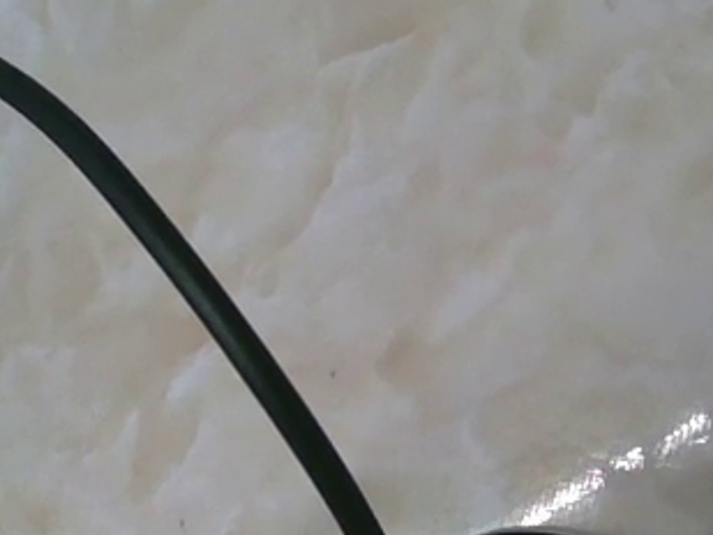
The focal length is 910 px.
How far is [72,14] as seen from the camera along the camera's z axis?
9.49 inches

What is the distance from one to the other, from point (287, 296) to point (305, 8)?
66mm

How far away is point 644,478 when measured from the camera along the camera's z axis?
170 millimetres

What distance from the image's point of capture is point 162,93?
0.227 m

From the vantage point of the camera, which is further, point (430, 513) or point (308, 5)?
point (308, 5)

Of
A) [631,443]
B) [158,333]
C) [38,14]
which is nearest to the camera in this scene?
[631,443]

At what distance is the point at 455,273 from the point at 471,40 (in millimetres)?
49

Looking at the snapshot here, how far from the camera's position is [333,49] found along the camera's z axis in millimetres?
210

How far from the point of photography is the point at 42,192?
0.783 feet

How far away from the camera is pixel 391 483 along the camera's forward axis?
0.627 feet

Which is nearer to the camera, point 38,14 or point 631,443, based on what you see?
point 631,443

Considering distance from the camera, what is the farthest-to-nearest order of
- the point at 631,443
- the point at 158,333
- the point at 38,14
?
the point at 38,14
the point at 158,333
the point at 631,443

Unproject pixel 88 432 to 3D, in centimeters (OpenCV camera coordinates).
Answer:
(-6.6, 4.1, 22.4)

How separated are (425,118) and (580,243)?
44 millimetres

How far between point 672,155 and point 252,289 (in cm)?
9.6

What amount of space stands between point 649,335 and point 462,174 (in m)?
0.052

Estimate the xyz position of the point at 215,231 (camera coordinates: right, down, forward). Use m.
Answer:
(-0.032, -0.008, 0.216)

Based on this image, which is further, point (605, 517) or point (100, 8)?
point (100, 8)

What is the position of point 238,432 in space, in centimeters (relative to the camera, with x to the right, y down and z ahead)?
(-2.7, 3.8, 20.7)

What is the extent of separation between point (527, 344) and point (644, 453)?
3.2cm

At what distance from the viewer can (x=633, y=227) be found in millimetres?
178

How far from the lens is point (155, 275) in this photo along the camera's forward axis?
0.222 metres

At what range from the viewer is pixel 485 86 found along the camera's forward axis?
0.194 metres
